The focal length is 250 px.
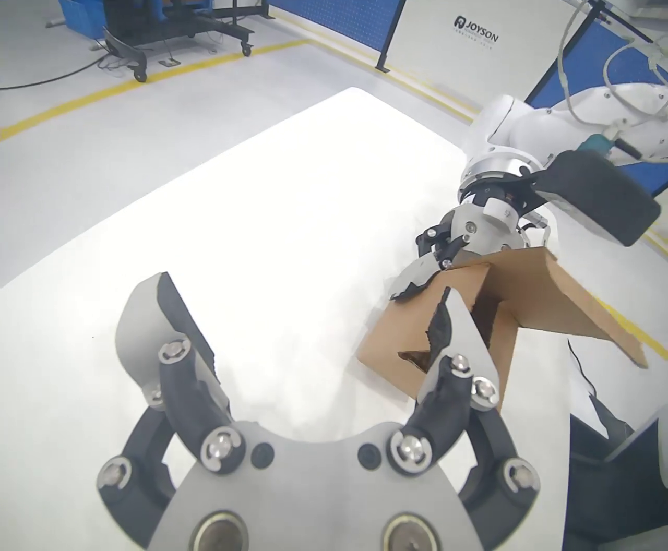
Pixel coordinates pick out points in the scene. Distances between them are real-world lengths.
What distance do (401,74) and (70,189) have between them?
309.0 centimetres

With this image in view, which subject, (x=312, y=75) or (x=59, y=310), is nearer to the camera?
(x=59, y=310)

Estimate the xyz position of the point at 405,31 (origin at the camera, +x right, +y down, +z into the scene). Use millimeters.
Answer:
(843, -2443, 2288)

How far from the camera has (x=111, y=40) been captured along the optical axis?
1.440 meters

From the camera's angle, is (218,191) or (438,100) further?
(438,100)

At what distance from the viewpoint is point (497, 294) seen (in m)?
0.181

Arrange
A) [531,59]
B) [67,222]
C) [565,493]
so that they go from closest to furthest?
[565,493] < [67,222] < [531,59]

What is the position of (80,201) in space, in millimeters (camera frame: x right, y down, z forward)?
(-990, -328, 978)

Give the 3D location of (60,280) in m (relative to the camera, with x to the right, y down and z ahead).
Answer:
(-0.231, 0.000, 0.210)

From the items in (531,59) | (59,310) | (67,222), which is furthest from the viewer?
(531,59)

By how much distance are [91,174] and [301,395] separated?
1.430 meters

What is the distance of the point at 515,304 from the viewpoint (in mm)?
176

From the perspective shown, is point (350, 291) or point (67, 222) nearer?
point (350, 291)

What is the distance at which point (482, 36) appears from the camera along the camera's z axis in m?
2.026

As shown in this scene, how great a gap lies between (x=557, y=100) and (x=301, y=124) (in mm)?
3006

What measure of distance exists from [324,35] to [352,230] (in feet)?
11.600

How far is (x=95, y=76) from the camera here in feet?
4.747

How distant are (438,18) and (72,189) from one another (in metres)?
3.130

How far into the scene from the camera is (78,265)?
221 mm

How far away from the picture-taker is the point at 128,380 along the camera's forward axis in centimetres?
19.1

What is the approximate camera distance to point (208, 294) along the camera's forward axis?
0.805 feet

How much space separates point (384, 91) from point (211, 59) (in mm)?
1543

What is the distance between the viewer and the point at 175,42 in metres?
1.921
